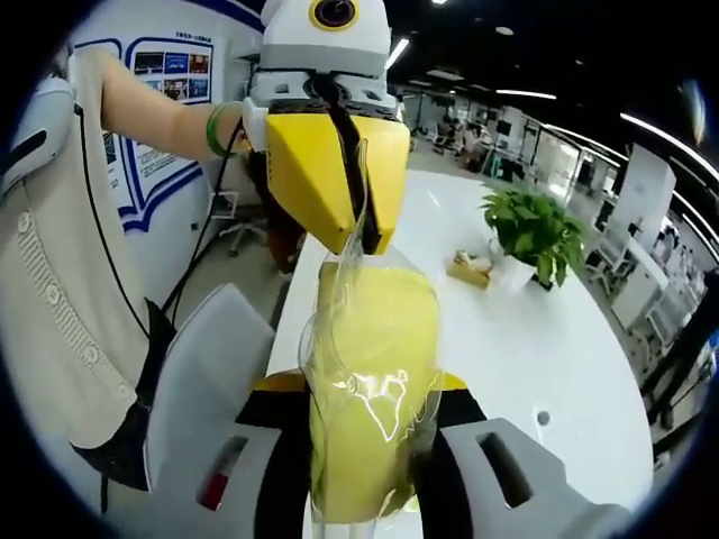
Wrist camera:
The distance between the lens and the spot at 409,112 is 5.13 meters.
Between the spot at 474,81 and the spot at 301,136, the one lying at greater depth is the spot at 474,81.
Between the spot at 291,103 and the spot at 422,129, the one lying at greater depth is the spot at 422,129.
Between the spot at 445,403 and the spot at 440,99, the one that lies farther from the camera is the spot at 440,99.
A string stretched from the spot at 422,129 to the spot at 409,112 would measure 0.57 meters.
